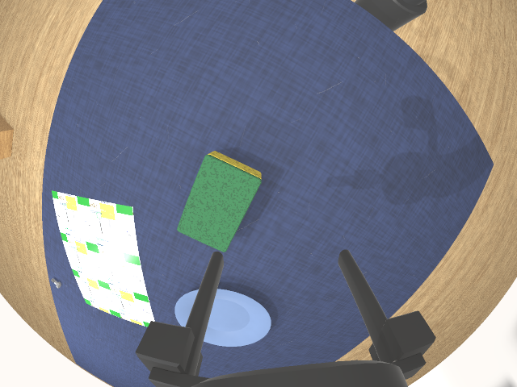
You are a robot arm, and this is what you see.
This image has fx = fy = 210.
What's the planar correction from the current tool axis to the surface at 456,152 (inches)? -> Right: 12.3 inches, up: 2.6 inches
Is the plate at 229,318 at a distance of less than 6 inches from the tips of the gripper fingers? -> No
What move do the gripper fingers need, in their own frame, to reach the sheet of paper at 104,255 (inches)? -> Left: 11.7 inches, down: 5.0 inches, forward: 5.6 inches
